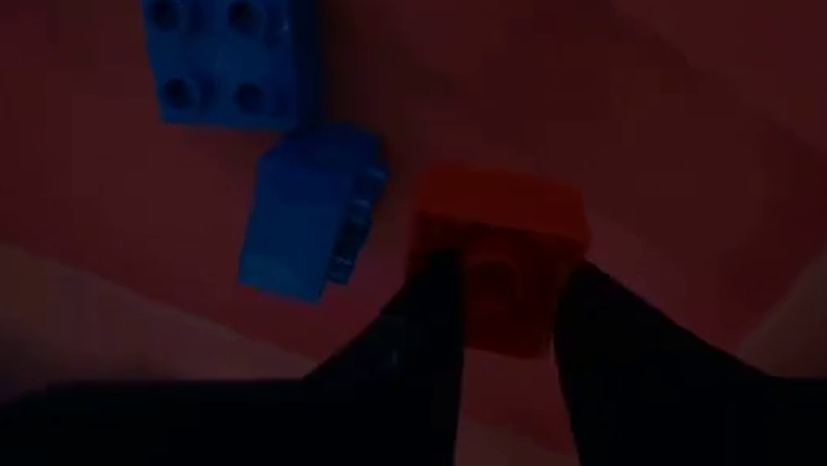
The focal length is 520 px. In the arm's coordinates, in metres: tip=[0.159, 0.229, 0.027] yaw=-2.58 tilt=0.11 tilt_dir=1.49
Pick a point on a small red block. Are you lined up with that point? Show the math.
Small red block: pixel (495, 236)
Spot straight below the gripper: (510, 268)
Error right in the picture ≈ -0.003 m
Error up in the picture ≈ 0.012 m
Picture right, in the arm's axes = (cos(yaw), sin(yaw)) = (cos(-2.58), sin(-2.58)) = (-0.846, -0.533)
Picture up, in the arm's axes = (-sin(yaw), cos(yaw)) = (0.533, -0.846)
Move = error right * picture right + error up * picture up = -0.003 * (-0.846, -0.533) + 0.012 * (0.533, -0.846) = (0.009, -0.009) m
Goal = tip + move = (0.159, 0.229) + (0.009, -0.009) = (0.168, 0.220) m
Length of the move = sqrt(0.009^2 + (-0.009)^2) = 0.013 m
Lined up (within 0.02 m)? 0.013 < 0.02, so yes
